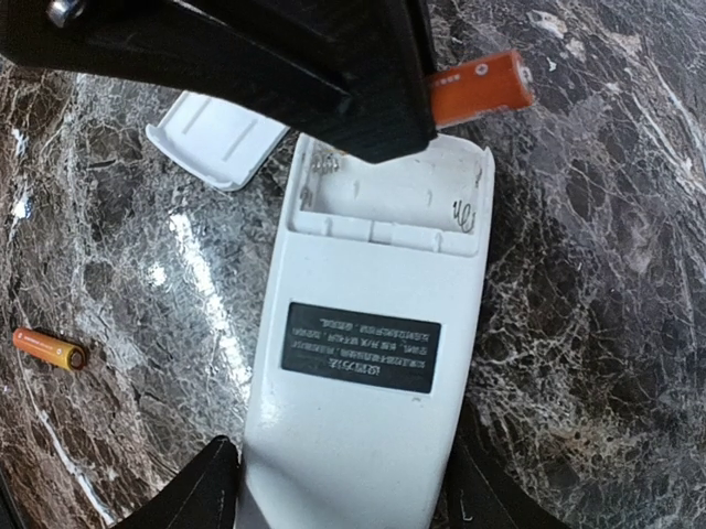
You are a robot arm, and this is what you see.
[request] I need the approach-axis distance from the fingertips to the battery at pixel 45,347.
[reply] 0.028 metres
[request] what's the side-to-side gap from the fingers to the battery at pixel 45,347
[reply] 0.118 metres left
